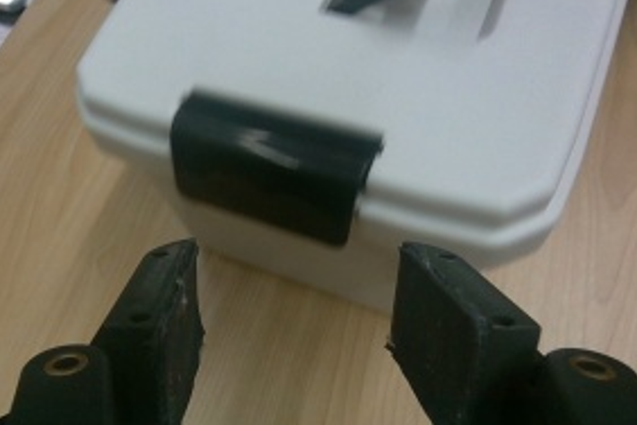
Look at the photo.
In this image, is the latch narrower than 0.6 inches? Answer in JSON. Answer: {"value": false}
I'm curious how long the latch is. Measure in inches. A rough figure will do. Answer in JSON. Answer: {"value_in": 3}
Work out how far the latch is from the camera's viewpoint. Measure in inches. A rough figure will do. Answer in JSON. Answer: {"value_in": 6}
